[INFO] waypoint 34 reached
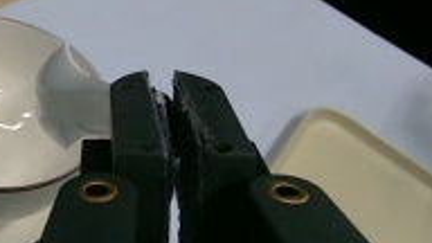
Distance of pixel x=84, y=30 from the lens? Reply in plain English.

In camera coordinates, pixel x=84, y=30 has a depth of 40.4 cm.

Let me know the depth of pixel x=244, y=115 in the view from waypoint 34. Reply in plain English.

Seen from the camera, pixel x=244, y=115 in the view from waypoint 34 lies at a depth of 41.6 cm.

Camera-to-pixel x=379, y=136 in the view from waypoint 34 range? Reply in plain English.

Relative to the camera, pixel x=379, y=136 in the view from waypoint 34 sits at a depth of 47.7 cm.

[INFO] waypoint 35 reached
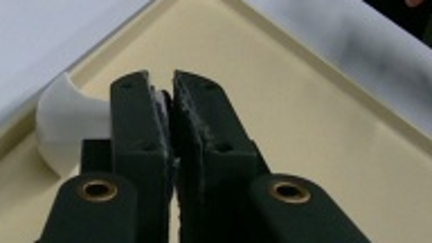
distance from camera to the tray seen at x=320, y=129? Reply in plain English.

The tray seen at x=320, y=129 has a depth from the camera of 35.2 cm.

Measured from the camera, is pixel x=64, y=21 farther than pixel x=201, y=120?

Yes

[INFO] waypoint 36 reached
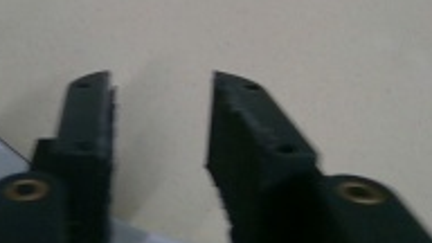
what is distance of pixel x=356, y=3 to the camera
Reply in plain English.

From the lens, pixel x=356, y=3 is about 19.1 cm away.

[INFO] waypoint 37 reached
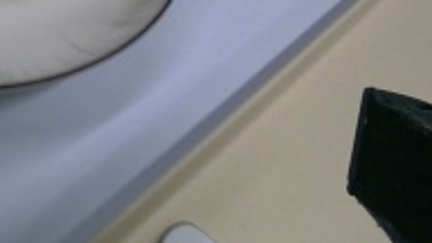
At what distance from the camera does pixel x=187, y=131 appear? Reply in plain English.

From where the picture was taken, pixel x=187, y=131 is about 20.7 cm away.

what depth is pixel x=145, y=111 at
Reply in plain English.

From the viewpoint of this photo, pixel x=145, y=111 is 20.5 cm away.

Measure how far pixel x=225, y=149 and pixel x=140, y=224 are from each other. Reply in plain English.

The estimated distance from pixel x=140, y=224 to pixel x=225, y=149 is 4.9 cm.

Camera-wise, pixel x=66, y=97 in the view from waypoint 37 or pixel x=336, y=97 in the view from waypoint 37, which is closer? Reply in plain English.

Looking at pixel x=66, y=97 in the view from waypoint 37 and pixel x=336, y=97 in the view from waypoint 37, what sits nearer the lens is pixel x=66, y=97 in the view from waypoint 37.

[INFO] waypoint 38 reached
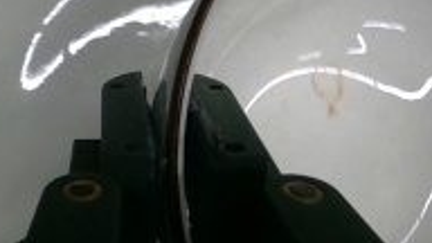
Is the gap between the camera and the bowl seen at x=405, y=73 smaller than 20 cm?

Yes

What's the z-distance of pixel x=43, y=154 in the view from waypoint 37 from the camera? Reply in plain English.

Pixel x=43, y=154 in the view from waypoint 37 has a depth from the camera of 18.1 cm.

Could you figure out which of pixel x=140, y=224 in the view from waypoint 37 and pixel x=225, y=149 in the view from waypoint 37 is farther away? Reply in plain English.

Checking pixel x=140, y=224 in the view from waypoint 37 against pixel x=225, y=149 in the view from waypoint 37, the farther from the camera turns out to be pixel x=225, y=149 in the view from waypoint 37.

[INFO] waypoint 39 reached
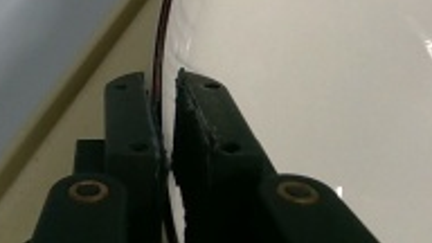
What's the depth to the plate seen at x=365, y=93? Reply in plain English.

From where the picture was taken, the plate seen at x=365, y=93 is about 18.7 cm away.

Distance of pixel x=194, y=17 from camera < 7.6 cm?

No

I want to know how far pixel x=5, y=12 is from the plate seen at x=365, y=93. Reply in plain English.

The Euclidean distance from pixel x=5, y=12 to the plate seen at x=365, y=93 measures 12.8 cm.

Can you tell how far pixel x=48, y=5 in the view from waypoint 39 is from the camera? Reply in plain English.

Looking through the camera, pixel x=48, y=5 in the view from waypoint 39 is about 14.8 cm away.

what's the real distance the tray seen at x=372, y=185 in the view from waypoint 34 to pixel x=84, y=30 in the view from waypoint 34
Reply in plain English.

Measured in 3D, the distance from the tray seen at x=372, y=185 in the view from waypoint 34 to pixel x=84, y=30 in the view from waypoint 34 is 26.4 cm.

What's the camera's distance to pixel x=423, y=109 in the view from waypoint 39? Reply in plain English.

The camera's distance to pixel x=423, y=109 in the view from waypoint 39 comes out to 19.9 cm.

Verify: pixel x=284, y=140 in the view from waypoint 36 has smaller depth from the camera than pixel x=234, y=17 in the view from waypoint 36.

Yes

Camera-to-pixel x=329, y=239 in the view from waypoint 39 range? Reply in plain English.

The distance from the camera to pixel x=329, y=239 in the view from waypoint 39 is 6.5 cm.

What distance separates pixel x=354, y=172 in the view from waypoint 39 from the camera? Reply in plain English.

The picture puts pixel x=354, y=172 in the view from waypoint 39 at a depth of 18.1 cm.

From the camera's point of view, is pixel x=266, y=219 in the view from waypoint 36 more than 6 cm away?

Yes

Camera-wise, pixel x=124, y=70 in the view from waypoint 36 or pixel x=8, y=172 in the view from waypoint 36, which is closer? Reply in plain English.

Between pixel x=124, y=70 in the view from waypoint 36 and pixel x=8, y=172 in the view from waypoint 36, the one that comes first in depth is pixel x=8, y=172 in the view from waypoint 36.

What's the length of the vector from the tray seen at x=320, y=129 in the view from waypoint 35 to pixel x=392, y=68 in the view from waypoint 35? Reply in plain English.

The straight-line distance between the tray seen at x=320, y=129 in the view from waypoint 35 and pixel x=392, y=68 in the view from waypoint 35 is 17.8 cm.

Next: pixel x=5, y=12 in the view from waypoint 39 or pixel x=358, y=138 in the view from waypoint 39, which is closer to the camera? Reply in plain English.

Between pixel x=5, y=12 in the view from waypoint 39 and pixel x=358, y=138 in the view from waypoint 39, the one closer to the camera is pixel x=5, y=12 in the view from waypoint 39.

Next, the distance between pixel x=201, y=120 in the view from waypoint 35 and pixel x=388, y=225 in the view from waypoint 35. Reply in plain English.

In the real scene, pixel x=201, y=120 in the view from waypoint 35 and pixel x=388, y=225 in the view from waypoint 35 are separated by 26.3 cm, point to point.

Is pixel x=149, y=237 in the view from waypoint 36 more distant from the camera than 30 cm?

No

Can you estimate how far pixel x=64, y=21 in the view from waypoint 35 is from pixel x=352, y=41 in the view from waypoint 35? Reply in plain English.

The straight-line distance between pixel x=352, y=41 in the view from waypoint 35 and pixel x=64, y=21 in the view from waypoint 35 is 29.9 cm.

